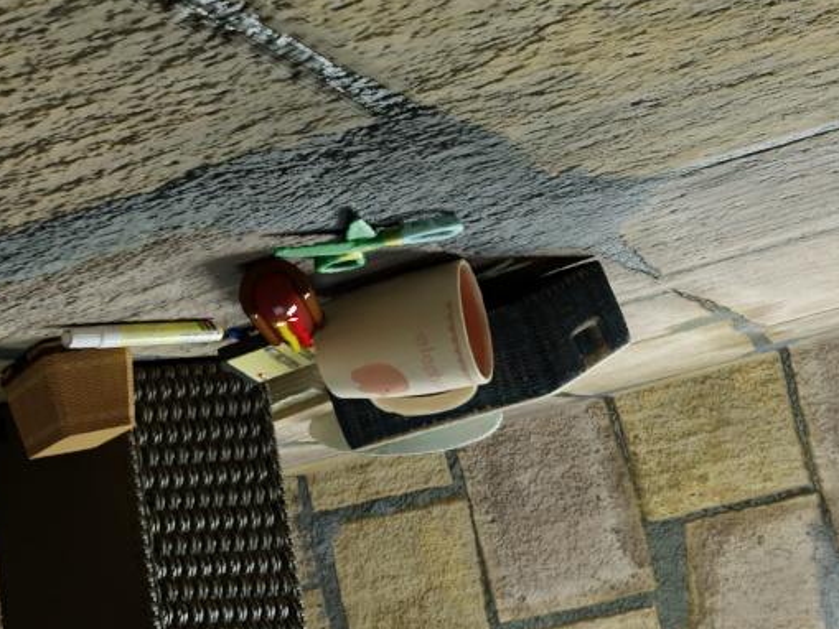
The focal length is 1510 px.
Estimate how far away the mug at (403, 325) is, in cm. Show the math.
Opposite edges: (315, 364), (488, 317)
True span across the view ≈ 11.8 cm
Span in pixels = √((488 - 315)² + (364 - 317)²) = 179 px
Distance from the camera = focal length · true span / span in pixels = 1510 · 11.8 / 179 = 99.5 cm
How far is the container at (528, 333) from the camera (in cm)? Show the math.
Opposite edges: (330, 402), (619, 304)
True span across the view ≈ 22.7 cm
Span in pixels = √((619 - 330)² + (402 - 304)²) = 305 px
Distance from the camera = focal length · true span / span in pixels = 1510 · 22.7 / 305 = 112.4 cm
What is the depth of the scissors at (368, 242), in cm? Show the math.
Opposite edges: (274, 255), (464, 226)
True span across the view ≈ 10.5 cm
Span in pixels = √((464 - 274)² + (255 - 226)²) = 192 px
Distance from the camera = focal length · true span / span in pixels = 1510 · 10.5 / 192 = 82.6 cm
